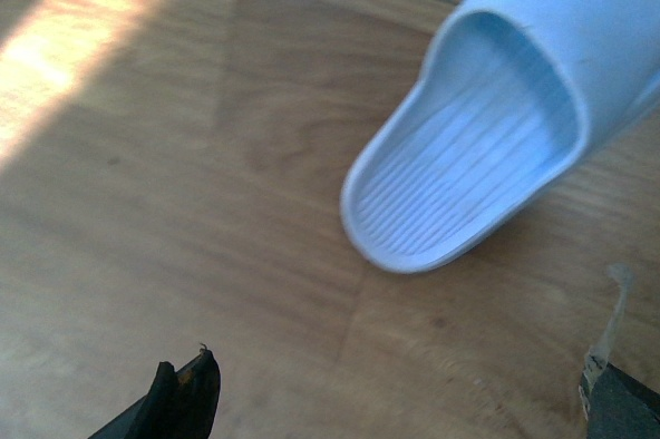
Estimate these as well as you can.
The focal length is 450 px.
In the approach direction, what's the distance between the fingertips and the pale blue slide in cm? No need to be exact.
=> 16
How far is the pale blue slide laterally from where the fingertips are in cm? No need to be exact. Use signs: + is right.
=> 8
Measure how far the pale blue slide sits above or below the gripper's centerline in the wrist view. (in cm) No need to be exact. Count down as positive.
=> -4
